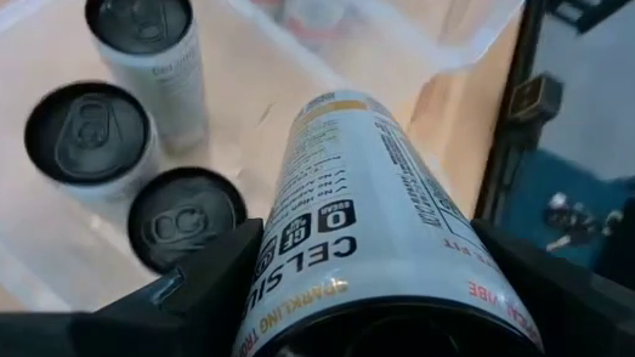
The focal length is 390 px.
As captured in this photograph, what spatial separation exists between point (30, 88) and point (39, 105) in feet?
0.617

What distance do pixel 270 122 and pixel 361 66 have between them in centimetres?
11.4

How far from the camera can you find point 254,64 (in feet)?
1.277

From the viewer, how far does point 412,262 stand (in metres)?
0.065

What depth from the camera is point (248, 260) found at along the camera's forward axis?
8.6 centimetres

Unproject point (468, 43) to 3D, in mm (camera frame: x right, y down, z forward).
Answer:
(111, -100, 286)

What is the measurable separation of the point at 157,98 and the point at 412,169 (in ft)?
0.627

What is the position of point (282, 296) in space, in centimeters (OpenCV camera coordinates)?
(-0.6, 2.0, 6.7)

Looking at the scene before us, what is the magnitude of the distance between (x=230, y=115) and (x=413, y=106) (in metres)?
0.194

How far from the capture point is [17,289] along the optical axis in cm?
29.3

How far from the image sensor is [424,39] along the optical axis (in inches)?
11.03

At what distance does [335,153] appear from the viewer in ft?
0.342

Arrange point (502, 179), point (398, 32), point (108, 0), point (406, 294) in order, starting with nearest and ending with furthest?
point (406, 294) → point (108, 0) → point (398, 32) → point (502, 179)

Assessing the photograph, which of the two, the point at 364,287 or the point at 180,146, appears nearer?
the point at 364,287

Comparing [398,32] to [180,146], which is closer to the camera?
[398,32]

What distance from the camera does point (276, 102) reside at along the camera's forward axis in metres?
0.385

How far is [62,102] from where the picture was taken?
19.0cm

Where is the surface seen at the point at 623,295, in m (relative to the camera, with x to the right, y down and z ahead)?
(0.050, 0.019, 0.064)

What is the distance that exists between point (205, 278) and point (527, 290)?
5.9 cm

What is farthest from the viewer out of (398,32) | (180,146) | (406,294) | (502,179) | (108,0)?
(502,179)

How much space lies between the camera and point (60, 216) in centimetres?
31.3

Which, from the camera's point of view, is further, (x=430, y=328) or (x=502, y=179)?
(x=502, y=179)
